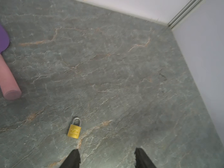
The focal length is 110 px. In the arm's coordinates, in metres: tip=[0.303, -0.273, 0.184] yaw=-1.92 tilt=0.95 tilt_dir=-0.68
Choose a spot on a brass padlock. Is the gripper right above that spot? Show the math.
Brass padlock: at (74, 131)
Going straight down, the gripper lands at: (73, 149)
Error right in the picture ≈ -0.003 m
Error up in the picture ≈ 0.035 m
Picture right, in the arm's axes = (cos(yaw), sin(yaw)) = (cos(-1.92), sin(-1.92)) = (-0.342, -0.940)
Picture up, in the arm's axes = (-sin(yaw), cos(yaw)) = (0.940, -0.342)
Move = error right × picture right + error up × picture up = -0.003 × (-0.342, -0.940) + 0.035 × (0.940, -0.342) = (0.034, -0.009) m
Goal = tip + move = (0.303, -0.273) + (0.034, -0.009) = (0.337, -0.282) m
Length of the move = √(0.034² + (-0.009)²) = 0.035 m
Lined up (within 0.02 m)? 0.035 ≥ 0.02, so no
